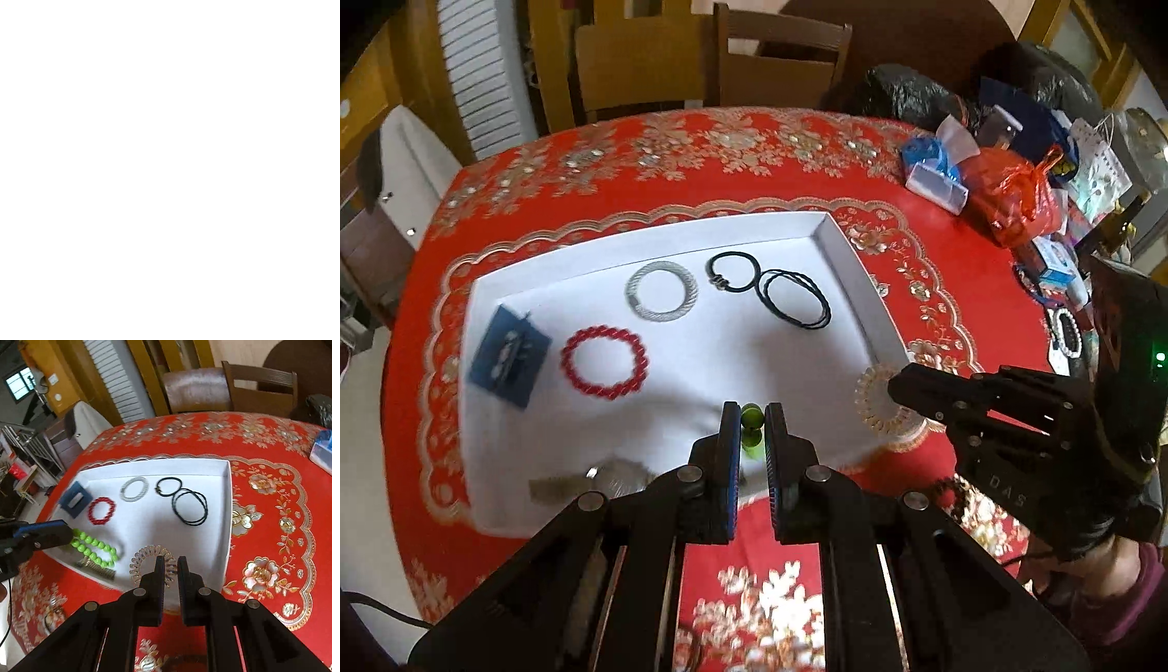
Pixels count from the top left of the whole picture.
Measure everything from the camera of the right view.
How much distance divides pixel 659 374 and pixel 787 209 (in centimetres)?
22.3

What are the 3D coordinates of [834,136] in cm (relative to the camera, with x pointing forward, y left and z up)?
(43.3, -13.8, 33.0)

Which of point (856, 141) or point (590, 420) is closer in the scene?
point (590, 420)

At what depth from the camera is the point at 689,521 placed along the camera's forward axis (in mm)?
67

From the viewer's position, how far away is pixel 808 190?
1.146 ft

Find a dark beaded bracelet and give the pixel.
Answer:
(954,497)

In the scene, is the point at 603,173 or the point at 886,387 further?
the point at 603,173

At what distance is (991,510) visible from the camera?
21.3 cm

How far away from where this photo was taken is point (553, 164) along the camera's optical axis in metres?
0.320

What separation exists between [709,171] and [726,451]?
34.3 cm

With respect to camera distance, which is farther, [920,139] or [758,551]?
[920,139]

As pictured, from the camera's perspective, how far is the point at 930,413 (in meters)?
0.145

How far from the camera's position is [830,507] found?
6.7cm

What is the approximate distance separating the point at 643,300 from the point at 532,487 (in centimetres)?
16.9

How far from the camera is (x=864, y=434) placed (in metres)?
0.231

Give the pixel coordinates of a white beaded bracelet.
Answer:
(1068, 336)

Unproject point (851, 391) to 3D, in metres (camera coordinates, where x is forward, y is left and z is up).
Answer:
(0.244, -0.082, -0.043)

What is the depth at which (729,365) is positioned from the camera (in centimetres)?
23.7

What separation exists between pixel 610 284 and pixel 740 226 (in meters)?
0.125
